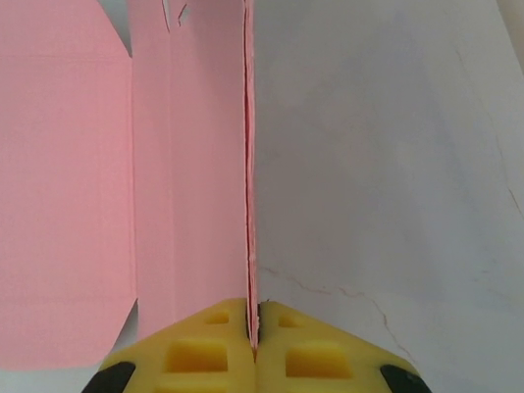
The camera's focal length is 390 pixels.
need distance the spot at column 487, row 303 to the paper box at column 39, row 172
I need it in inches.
13.8
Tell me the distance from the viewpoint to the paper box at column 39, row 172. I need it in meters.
0.220
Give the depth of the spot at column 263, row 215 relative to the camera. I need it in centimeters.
27.9
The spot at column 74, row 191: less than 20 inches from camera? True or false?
True.
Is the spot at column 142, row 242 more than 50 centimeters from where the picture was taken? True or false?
False.
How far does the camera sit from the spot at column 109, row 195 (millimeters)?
229
